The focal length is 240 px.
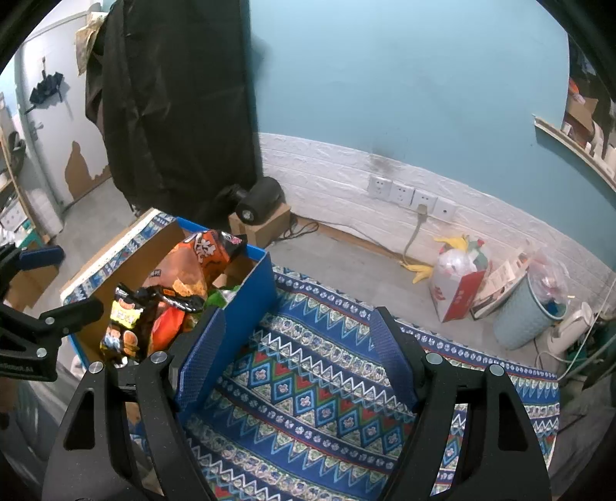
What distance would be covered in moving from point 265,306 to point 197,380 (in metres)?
0.302

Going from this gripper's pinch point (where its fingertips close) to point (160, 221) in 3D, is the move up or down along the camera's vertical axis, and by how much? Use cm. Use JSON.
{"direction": "up", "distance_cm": 11.5}

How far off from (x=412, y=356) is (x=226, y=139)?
92.4cm

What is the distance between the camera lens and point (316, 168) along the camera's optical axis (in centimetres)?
91.5

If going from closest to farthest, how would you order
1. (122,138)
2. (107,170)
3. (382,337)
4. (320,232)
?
(382,337) < (122,138) < (320,232) < (107,170)

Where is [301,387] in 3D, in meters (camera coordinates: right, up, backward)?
(0.005, -0.193, -0.295)

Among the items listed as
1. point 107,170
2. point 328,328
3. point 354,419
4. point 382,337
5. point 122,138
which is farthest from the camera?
point 107,170

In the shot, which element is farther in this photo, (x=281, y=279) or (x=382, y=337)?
(x=281, y=279)

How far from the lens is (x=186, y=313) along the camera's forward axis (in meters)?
0.261

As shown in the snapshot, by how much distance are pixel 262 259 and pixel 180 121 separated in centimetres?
60.8

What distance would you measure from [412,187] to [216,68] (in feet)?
2.624

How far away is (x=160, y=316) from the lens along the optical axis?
0.280 m

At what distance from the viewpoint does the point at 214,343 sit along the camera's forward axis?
96mm

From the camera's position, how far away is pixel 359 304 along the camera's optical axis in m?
0.375

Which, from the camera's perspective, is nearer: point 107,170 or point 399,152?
point 399,152

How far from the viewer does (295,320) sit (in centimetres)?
35.8

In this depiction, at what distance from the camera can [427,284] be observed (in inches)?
33.69

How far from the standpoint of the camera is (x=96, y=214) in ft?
4.470

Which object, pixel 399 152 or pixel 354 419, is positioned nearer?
pixel 354 419

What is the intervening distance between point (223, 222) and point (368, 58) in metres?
0.856

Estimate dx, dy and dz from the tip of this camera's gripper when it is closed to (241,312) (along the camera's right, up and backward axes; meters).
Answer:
(-0.078, -0.049, -0.178)

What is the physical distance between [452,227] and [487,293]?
0.282m

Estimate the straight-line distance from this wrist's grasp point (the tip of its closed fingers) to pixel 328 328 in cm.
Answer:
24.8

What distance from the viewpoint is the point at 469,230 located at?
0.690 meters

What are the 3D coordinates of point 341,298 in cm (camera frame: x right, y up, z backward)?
(7.1, -8.0, -38.3)

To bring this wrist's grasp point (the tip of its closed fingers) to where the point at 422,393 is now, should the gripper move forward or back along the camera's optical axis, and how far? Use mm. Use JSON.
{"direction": "back", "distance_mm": 70}

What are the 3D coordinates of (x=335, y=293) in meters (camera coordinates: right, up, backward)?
(0.062, -0.073, -0.390)
